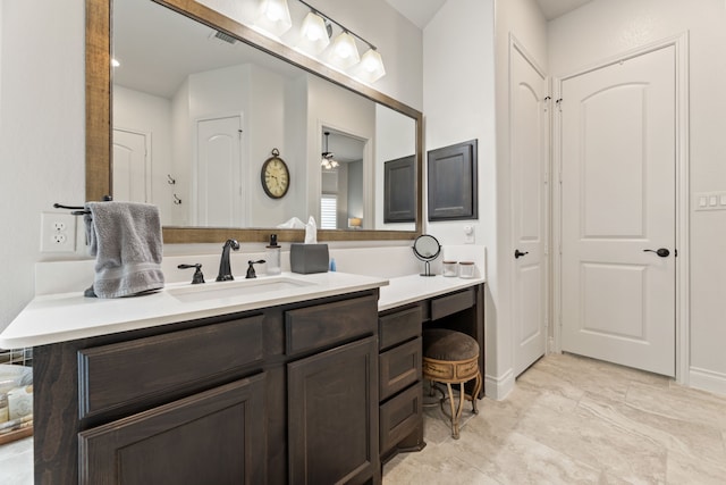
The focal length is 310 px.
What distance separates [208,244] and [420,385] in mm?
1191

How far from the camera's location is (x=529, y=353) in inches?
97.3

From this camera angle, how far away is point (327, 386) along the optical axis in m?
1.07

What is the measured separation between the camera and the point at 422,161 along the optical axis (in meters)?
2.46

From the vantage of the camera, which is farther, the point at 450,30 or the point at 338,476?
the point at 450,30

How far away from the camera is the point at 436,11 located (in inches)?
93.4

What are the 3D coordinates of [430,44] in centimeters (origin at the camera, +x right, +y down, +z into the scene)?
(53, -155, 245)

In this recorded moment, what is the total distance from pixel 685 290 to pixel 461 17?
2498 millimetres

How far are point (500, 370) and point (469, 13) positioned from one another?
244 cm

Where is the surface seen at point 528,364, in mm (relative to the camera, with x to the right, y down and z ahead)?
(1300, 956, 2459)

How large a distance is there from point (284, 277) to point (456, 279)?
1162 mm

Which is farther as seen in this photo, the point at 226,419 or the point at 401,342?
the point at 401,342

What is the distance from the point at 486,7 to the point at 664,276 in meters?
2.30

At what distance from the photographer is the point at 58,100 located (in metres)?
1.03

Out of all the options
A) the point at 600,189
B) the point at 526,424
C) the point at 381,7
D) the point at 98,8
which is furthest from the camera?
the point at 600,189

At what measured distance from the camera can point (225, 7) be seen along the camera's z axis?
140cm

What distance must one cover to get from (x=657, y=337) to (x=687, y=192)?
3.54 feet

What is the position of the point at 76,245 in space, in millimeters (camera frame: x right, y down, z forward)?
(-965, 11, 1052)

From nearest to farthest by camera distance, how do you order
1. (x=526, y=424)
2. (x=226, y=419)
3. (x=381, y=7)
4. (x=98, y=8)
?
(x=226, y=419) → (x=98, y=8) → (x=526, y=424) → (x=381, y=7)

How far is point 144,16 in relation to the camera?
120 cm

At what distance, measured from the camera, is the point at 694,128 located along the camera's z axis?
217 cm

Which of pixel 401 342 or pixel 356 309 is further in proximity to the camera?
pixel 401 342

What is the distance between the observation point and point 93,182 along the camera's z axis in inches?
42.9
